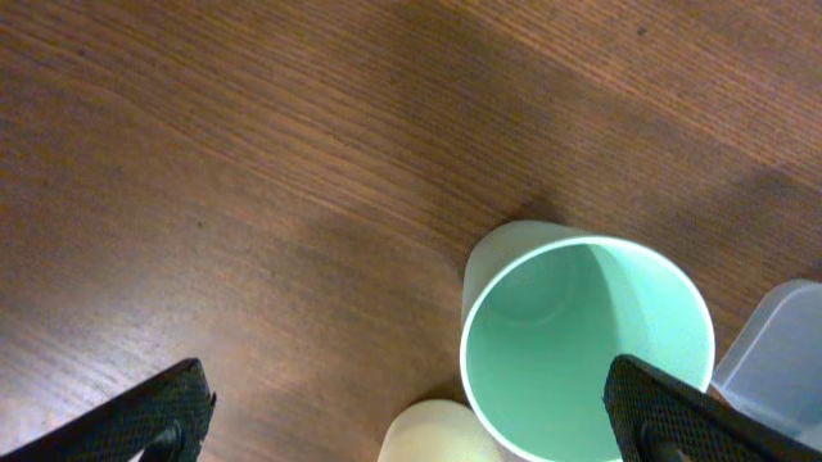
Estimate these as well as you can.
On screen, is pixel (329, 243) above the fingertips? Yes
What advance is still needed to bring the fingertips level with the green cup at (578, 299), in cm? 9.5 cm
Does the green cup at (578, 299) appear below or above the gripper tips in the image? Above
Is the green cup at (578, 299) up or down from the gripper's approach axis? Down
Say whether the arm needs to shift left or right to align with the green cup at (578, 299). Right
